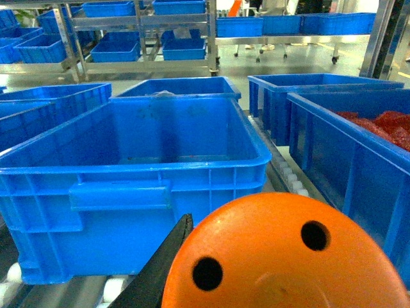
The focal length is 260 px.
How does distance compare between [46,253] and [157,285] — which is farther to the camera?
[46,253]

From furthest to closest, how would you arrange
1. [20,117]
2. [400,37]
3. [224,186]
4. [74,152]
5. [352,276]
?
[400,37], [20,117], [74,152], [224,186], [352,276]

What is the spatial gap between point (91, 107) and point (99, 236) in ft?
2.36

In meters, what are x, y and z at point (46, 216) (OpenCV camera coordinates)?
(-0.182, 0.063, 0.287)

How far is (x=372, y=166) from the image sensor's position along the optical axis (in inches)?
13.29

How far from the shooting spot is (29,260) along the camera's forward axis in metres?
0.32

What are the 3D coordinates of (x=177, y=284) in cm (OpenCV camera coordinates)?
(-0.8, 3.2, 6.5)

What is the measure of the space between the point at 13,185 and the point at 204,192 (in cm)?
20.3

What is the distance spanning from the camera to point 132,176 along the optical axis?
0.878 ft

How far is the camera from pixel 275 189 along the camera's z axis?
598 millimetres

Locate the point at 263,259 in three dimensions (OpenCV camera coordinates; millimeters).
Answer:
(14, 25, 65)

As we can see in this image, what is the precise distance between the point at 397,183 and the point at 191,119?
475 mm

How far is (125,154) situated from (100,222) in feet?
1.38

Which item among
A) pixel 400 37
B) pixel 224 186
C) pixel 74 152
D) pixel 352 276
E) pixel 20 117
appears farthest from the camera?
pixel 400 37

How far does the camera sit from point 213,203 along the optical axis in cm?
28.4

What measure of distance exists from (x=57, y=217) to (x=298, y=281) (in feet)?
0.99

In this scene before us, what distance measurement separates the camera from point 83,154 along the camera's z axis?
496mm

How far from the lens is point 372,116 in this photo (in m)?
0.68

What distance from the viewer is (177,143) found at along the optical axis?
2.258ft

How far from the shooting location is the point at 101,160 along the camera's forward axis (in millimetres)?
574

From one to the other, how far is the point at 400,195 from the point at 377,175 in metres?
0.05

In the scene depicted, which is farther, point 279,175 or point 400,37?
point 400,37

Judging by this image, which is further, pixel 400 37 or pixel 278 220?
pixel 400 37
